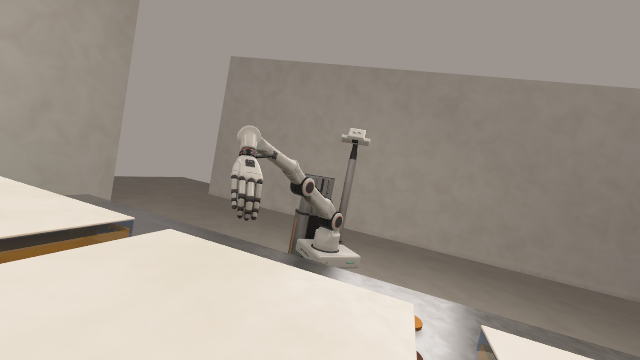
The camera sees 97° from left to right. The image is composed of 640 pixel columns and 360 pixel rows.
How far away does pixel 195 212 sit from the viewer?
529.0cm

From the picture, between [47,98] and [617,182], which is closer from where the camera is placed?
[47,98]

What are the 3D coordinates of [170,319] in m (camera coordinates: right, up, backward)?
(-0.177, -0.165, -0.335)

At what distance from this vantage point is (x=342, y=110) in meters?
6.38

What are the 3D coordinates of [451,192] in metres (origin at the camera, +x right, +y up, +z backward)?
(2.657, -0.253, -5.723)

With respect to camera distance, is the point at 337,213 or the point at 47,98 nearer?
the point at 337,213

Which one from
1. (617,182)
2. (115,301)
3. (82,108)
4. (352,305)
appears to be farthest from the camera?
(617,182)

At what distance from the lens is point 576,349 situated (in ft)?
3.50

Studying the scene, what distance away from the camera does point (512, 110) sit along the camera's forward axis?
5409 mm

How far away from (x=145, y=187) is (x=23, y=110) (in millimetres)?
3440

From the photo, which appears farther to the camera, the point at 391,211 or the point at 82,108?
the point at 391,211

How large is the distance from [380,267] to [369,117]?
11.034 ft

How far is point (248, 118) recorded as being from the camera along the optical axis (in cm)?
708.3

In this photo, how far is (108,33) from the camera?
13.875ft

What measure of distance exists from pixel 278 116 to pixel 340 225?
5.60 meters

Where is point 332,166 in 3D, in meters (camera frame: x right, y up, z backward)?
(0.285, 0.307, -6.449)

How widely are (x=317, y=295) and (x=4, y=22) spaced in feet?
16.06

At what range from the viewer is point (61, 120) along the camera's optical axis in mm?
3885

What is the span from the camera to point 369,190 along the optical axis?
20.356 ft

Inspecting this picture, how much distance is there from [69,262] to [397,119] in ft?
20.10

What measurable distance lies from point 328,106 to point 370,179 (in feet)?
6.31

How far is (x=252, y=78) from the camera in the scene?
23.126 ft

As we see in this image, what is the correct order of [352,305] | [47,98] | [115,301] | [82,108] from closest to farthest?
[115,301] < [352,305] < [47,98] < [82,108]
